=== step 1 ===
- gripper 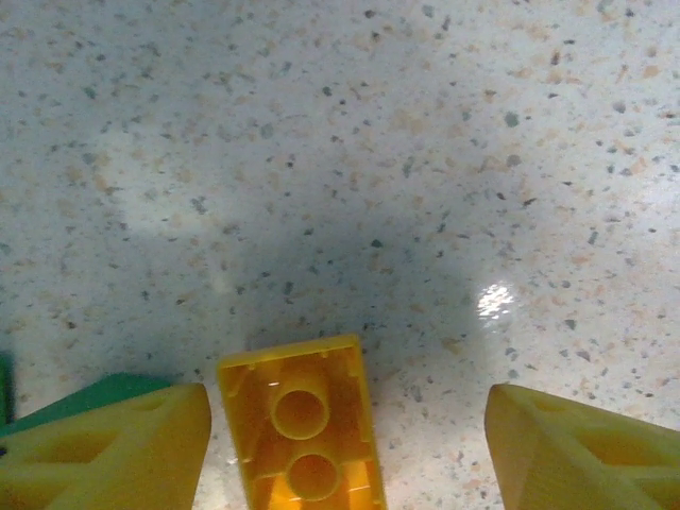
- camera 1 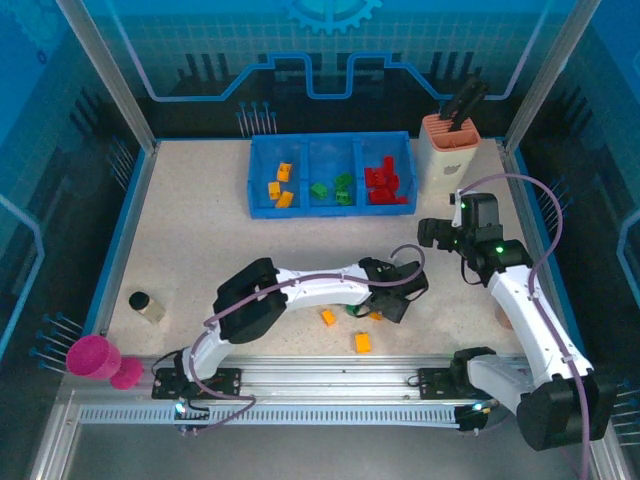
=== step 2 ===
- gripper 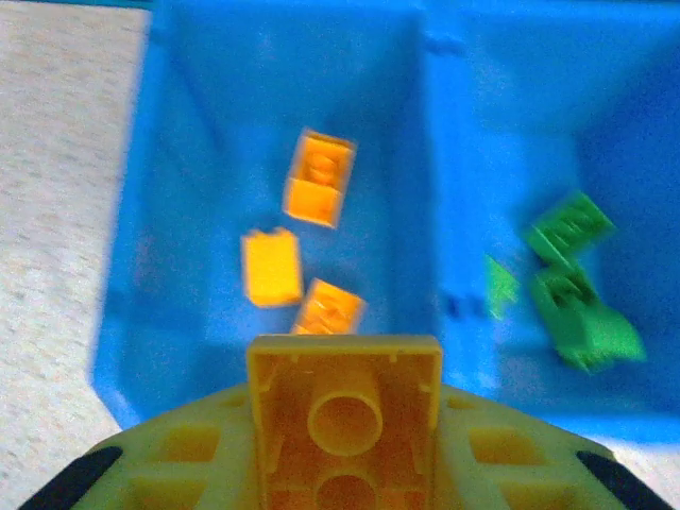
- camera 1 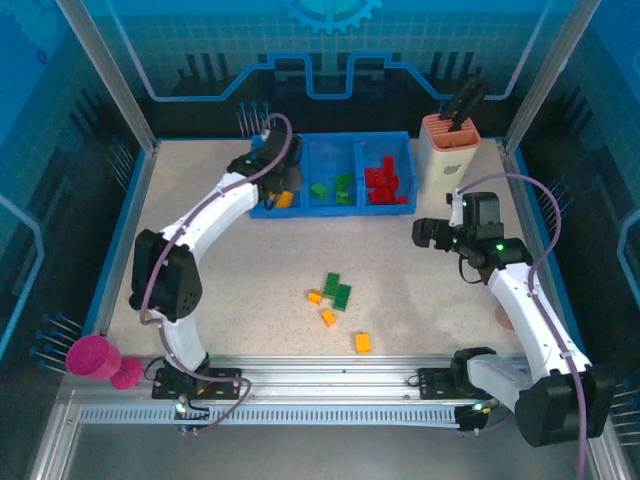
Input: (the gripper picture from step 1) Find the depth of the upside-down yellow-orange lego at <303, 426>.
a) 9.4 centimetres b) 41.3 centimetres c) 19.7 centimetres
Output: a
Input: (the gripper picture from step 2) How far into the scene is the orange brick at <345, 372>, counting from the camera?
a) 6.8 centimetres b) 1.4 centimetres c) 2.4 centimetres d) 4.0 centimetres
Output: a
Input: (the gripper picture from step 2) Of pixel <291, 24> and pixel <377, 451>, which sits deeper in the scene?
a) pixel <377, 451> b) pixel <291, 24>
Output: b
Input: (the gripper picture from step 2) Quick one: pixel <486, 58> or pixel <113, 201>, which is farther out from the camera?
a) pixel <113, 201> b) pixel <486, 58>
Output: a
